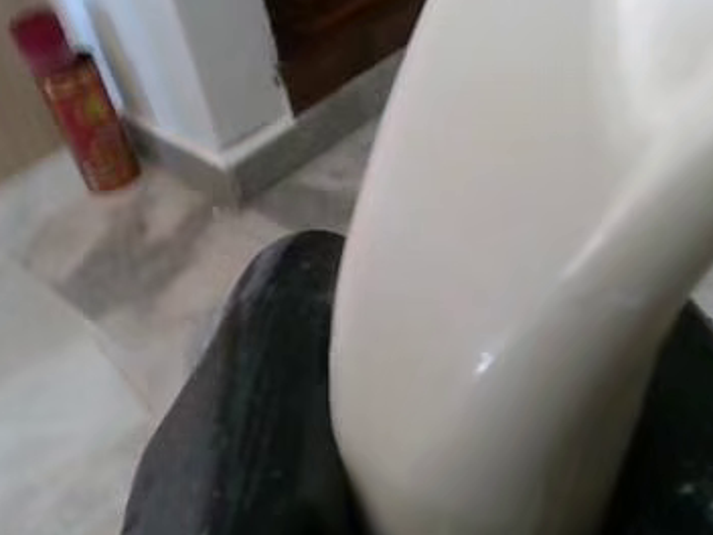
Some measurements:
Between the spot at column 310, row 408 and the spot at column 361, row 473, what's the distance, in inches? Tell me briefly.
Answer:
Roughly 0.3 inches.
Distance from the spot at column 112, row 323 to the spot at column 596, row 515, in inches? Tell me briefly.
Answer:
About 45.4 inches apart.
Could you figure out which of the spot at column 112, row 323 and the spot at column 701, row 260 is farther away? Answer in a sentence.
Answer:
The spot at column 112, row 323 is the more distant one.
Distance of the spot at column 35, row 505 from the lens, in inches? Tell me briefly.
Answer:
About 37.7 inches from the camera.
